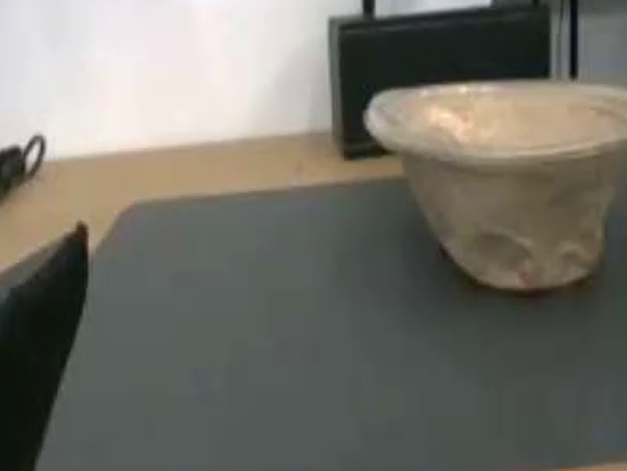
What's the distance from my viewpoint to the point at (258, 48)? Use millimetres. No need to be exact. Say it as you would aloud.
eight hundred sixty-three millimetres
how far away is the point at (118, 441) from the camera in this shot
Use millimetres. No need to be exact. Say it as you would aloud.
three hundred eighteen millimetres
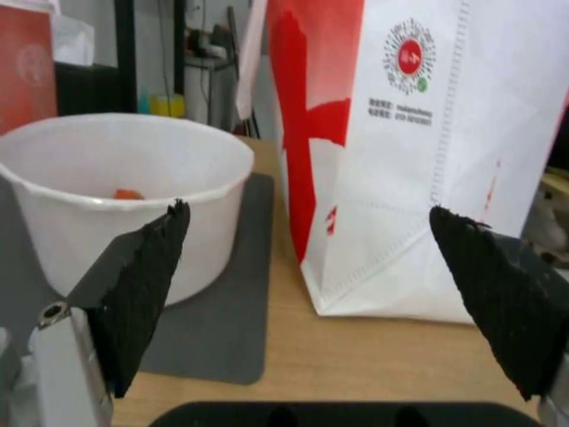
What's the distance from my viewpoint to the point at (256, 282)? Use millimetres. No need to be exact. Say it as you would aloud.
three hundred twenty-two millimetres
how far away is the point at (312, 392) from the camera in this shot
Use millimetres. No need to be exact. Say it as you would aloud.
two hundred thirty-two millimetres
